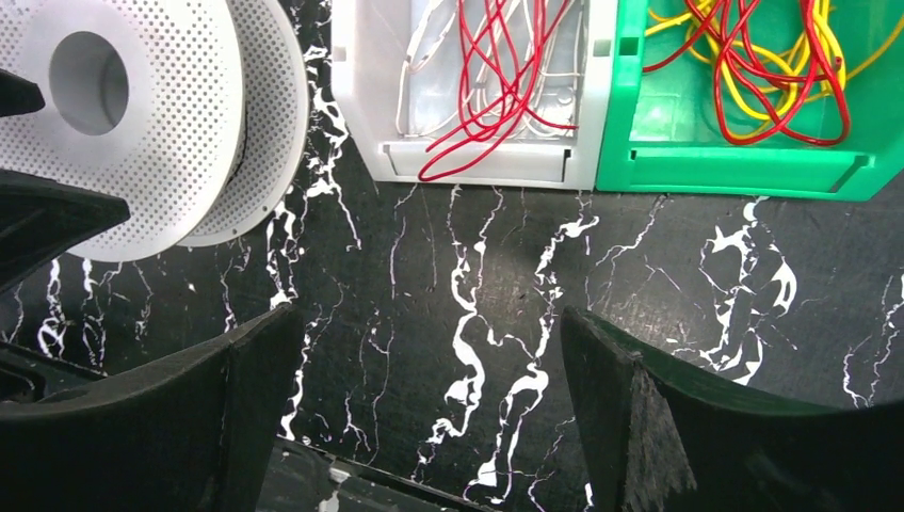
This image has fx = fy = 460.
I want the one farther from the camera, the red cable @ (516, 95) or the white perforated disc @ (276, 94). white perforated disc
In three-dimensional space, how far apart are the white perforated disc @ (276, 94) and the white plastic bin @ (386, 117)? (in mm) 101
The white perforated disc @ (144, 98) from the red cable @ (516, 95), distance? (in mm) 198
